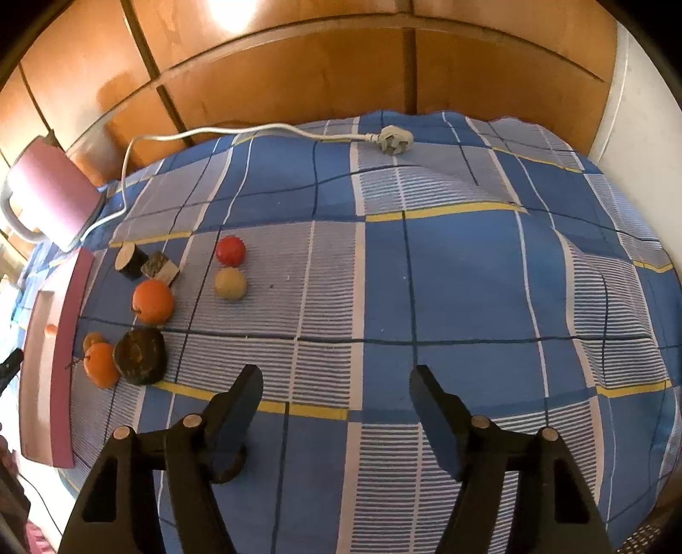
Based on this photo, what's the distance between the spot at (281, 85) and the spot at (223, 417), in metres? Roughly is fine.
That's roughly 0.41 m.

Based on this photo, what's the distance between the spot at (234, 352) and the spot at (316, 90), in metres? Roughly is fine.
That's roughly 0.36 m.

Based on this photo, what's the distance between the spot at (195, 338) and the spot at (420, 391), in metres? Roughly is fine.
That's roughly 0.17 m.

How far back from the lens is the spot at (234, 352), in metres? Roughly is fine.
It's roughly 0.17 m from the lens.

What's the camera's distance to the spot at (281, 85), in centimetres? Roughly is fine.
29 cm, roughly.

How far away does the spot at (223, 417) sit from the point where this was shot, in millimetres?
That's 73 mm.

